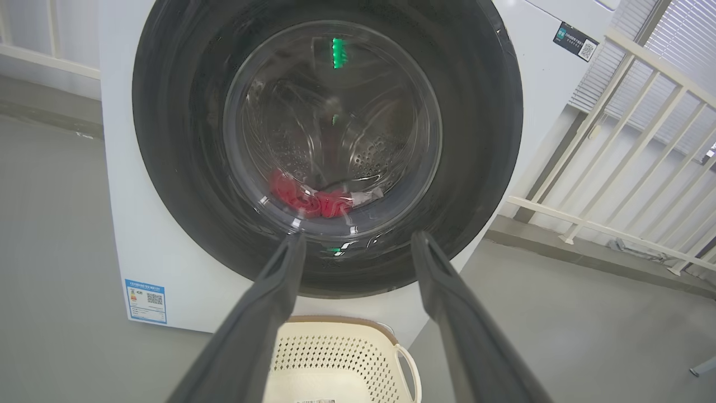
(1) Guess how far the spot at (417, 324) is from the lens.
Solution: I'd say 59.8 cm.
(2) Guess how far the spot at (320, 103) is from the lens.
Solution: I'd say 41.3 cm.
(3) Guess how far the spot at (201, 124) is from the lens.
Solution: I'd say 34.8 cm.
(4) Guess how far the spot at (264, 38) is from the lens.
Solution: I'd say 31.3 cm.
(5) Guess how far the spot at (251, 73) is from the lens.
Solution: I'd say 35.0 cm.
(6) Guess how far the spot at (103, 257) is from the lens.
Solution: I'd say 65.6 cm.
